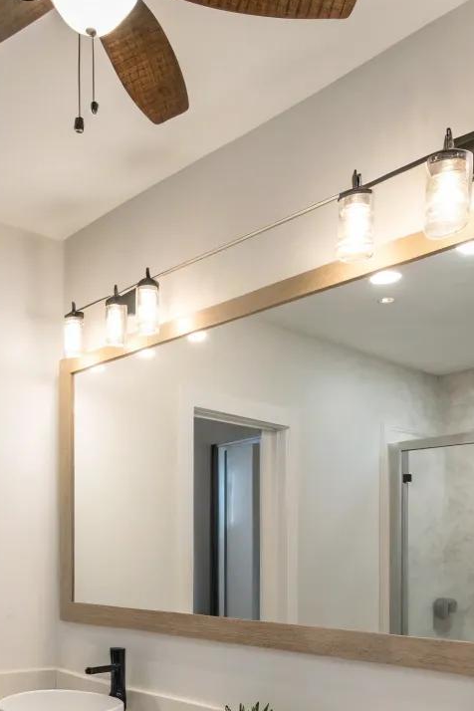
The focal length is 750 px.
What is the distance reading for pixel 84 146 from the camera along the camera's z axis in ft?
7.35

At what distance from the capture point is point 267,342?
200cm

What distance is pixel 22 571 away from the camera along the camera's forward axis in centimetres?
249

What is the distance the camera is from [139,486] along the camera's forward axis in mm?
2327

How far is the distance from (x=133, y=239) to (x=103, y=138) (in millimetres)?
401

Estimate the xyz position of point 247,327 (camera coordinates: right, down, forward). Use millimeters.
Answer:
(25, -67, 2053)

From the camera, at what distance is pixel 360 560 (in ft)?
5.52

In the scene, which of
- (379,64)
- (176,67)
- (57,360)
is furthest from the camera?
(57,360)

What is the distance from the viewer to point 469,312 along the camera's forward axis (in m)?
1.61

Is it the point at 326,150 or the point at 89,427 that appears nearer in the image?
the point at 326,150

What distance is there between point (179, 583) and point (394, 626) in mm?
732

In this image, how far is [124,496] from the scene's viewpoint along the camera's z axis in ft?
7.79

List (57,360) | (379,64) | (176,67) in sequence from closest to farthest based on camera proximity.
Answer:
(176,67)
(379,64)
(57,360)

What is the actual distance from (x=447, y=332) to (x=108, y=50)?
2.90ft

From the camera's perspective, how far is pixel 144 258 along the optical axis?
8.09 ft

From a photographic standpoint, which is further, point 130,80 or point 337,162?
point 337,162

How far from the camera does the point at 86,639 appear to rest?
94.9 inches

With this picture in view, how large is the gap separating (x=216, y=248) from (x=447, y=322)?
793mm

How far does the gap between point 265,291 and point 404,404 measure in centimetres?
53

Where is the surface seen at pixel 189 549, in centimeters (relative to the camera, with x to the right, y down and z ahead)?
(-14, 56, 209)

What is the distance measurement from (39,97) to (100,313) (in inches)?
31.9

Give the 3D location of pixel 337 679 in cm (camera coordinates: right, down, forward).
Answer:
(23, 76, 167)
